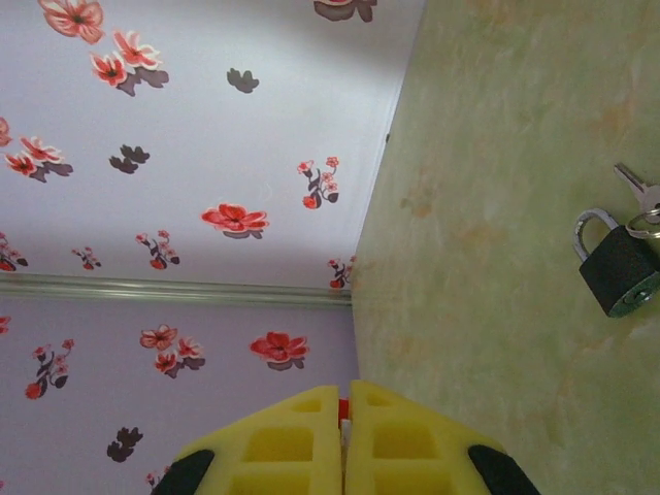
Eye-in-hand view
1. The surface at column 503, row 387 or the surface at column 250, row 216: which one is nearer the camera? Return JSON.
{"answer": "surface at column 503, row 387"}
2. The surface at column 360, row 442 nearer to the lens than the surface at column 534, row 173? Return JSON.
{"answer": true}
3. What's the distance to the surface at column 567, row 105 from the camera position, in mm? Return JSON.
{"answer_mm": 228}
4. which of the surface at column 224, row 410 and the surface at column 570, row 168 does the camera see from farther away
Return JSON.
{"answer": "surface at column 224, row 410"}
